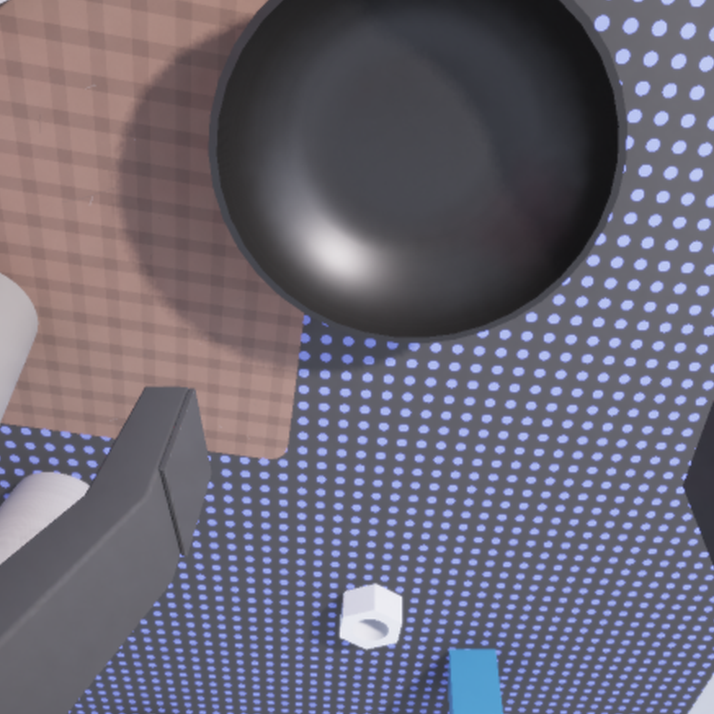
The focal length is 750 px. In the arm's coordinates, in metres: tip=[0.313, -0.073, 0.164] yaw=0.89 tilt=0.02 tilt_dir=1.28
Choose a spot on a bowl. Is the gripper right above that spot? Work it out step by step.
Bowl: pixel (417, 156)
Going straight down, the gripper lands at: (423, 120)
Offset right in the picture ≈ -0.002 m
Offset up in the picture ≈ -0.015 m
Picture right, in the arm's axes = (cos(yaw), sin(yaw)) = (cos(0.89), sin(0.89)) = (0.629, 0.777)
Picture up, in the arm's axes = (-sin(yaw), cos(yaw)) = (-0.777, 0.629)
Move = offset right * picture right + offset up * picture up = -0.002 * (0.629, 0.777) + (-0.015) * (-0.777, 0.629) = (0.010, -0.011) m
New position = tip + move = (0.313, -0.073) + (0.010, -0.011) = (0.323, -0.084) m
Length of the move = sqrt(0.010^2 + (-0.011)^2) = 0.015 m
Lined up (within 0.02 m)? 0.015 < 0.02, so yes
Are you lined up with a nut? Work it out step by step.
Nut: pixel (371, 606)
Going straight down, the gripper lands at: (423, 120)
Offset right in the picture ≈ -0.022 m
Offset up in the picture ≈ -0.306 m
Picture right, in the arm's axes = (cos(yaw), sin(yaw)) = (cos(0.89), sin(0.89)) = (0.629, 0.777)
Picture up, in the arm's axes = (-sin(yaw), cos(yaw)) = (-0.777, 0.629)
Move = offset right * picture right + offset up * picture up = -0.022 * (0.629, 0.777) + (-0.306) * (-0.777, 0.629) = (0.224, -0.210) m
New position = tip + move = (0.313, -0.073) + (0.224, -0.210) = (0.537, -0.283) m
Length of the move = sqrt(0.224^2 + (-0.210)^2) = 0.307 m
Lined up (within 0.02 m)? 0.307 >= 0.02, so no
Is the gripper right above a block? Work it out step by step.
Block: pixel (474, 700)
Going straight down, the gripper lands at: (423, 120)
Offset right in the picture ≈ 0.048 m
Offset up in the picture ≈ -0.379 m
Picture right, in the arm's axes = (cos(yaw), sin(yaw)) = (cos(0.89), sin(0.89)) = (0.629, 0.777)
Picture up, in the arm's axes = (-sin(yaw), cos(yaw)) = (-0.777, 0.629)
Move = offset right * picture right + offset up * picture up = 0.048 * (0.629, 0.777) + (-0.379) * (-0.777, 0.629) = (0.325, -0.201) m
New position = tip + move = (0.313, -0.073) + (0.325, -0.201) = (0.638, -0.274) m
Length of the move = sqrt(0.325^2 + (-0.201)^2) = 0.382 m
Lined up (within 0.02 m)? 0.382 >= 0.02, so no
